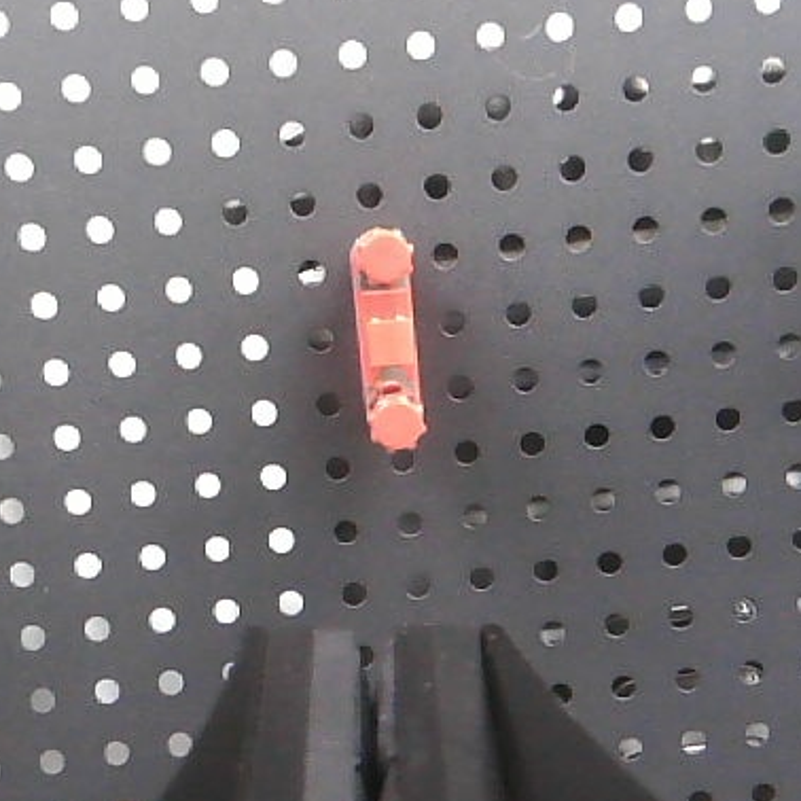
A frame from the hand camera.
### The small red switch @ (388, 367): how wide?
Around 1.3 centimetres

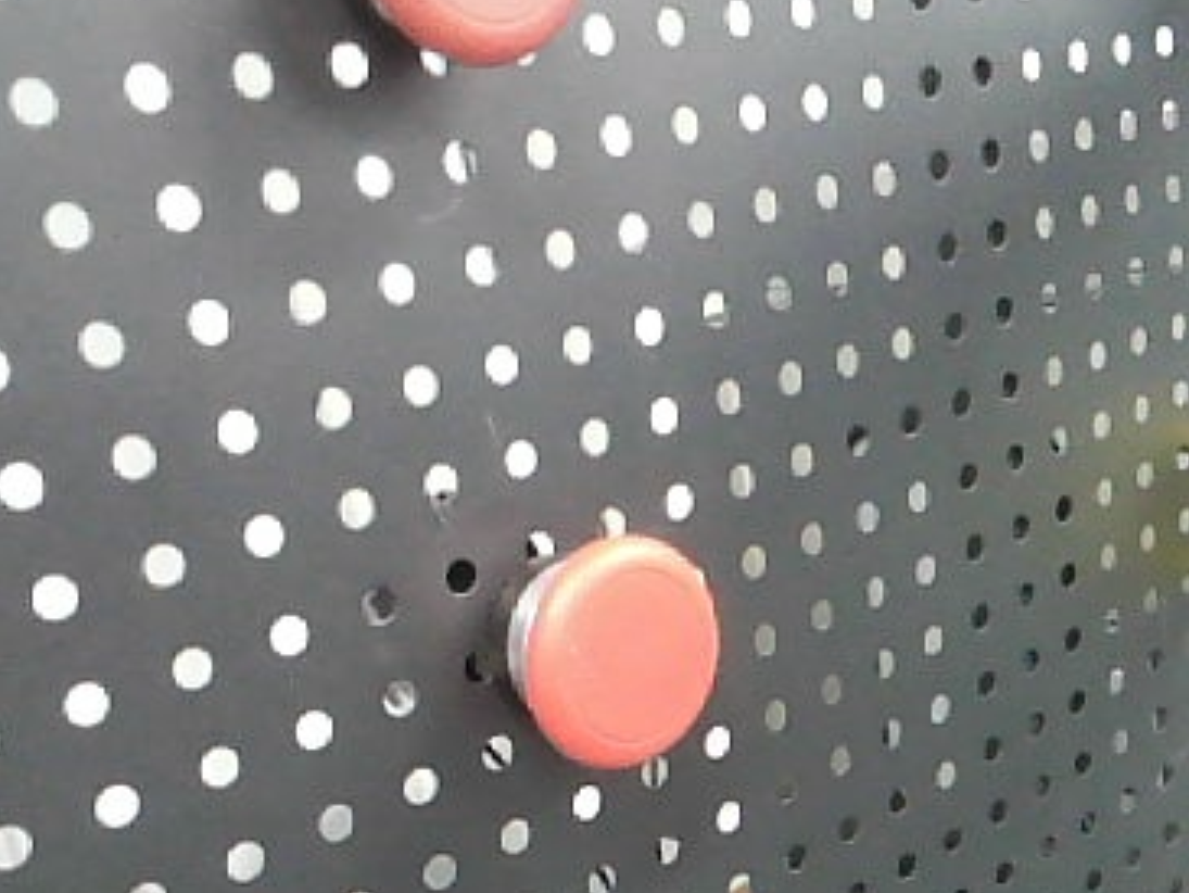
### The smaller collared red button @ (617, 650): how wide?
Around 3.6 centimetres

